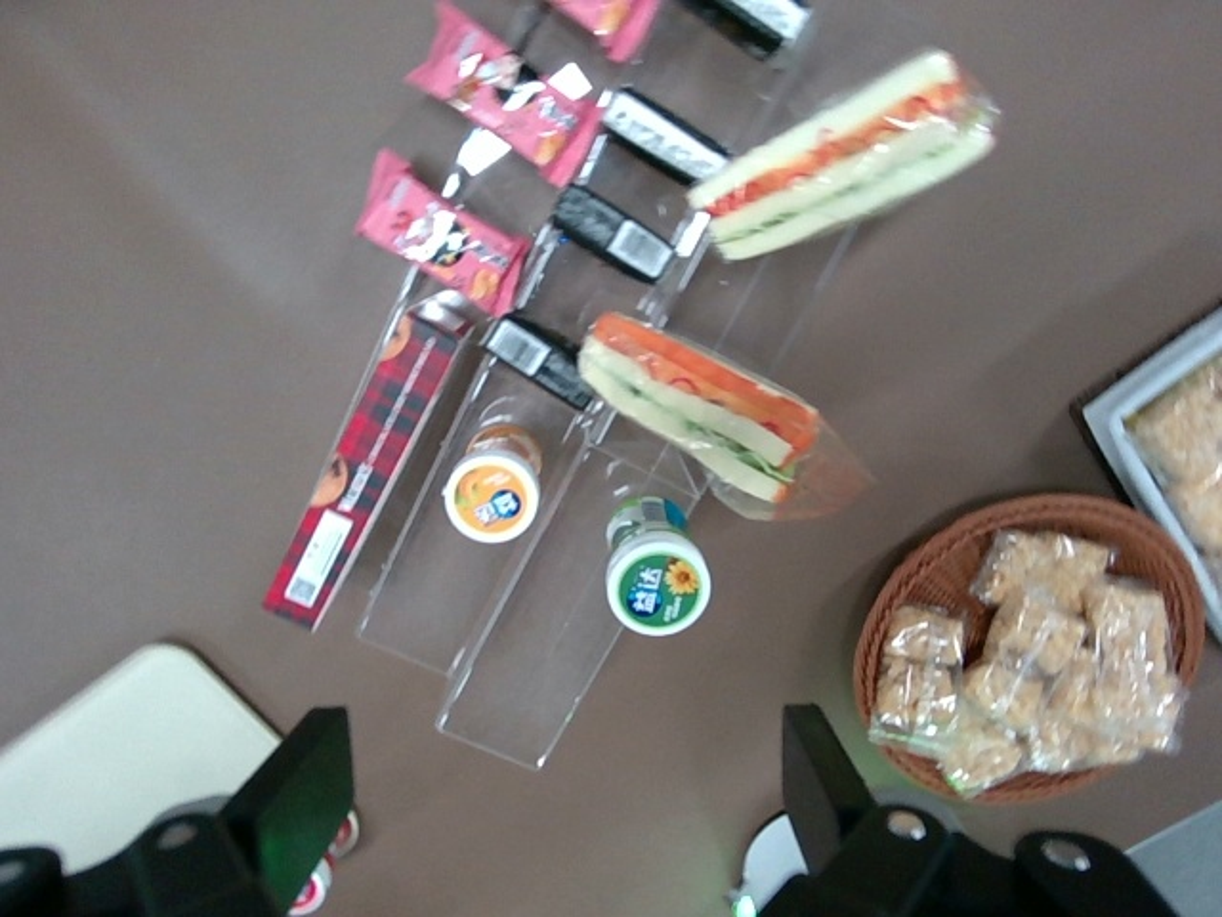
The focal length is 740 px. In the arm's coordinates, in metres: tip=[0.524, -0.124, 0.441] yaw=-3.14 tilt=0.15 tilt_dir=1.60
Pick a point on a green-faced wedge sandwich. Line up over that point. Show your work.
Green-faced wedge sandwich: at (695, 409)
Going straight down, the gripper lands at: (602, 410)
Error right in the picture ~ 0.050 m
Error up in the picture ~ 0.014 m
Picture right, in the arm's axes = (cos(yaw), sin(yaw)) = (cos(-3.14), sin(-3.14)) = (-1.000, -0.002)
Picture up, in the arm's axes = (-sin(yaw), cos(yaw)) = (0.002, -1.000)
Move = error right * picture right + error up * picture up = 0.050 * (-1.000, -0.002) + 0.014 * (0.002, -1.000) = (-0.050, -0.014) m
Goal = tip + move = (0.524, -0.124) + (-0.050, -0.014) = (0.474, -0.138) m
Distance to move = sqrt((-0.050)**2 + (-0.014)**2) = 0.052 m
Lined up before moving (within 0.02 m)? 0.052 >= 0.02, so no
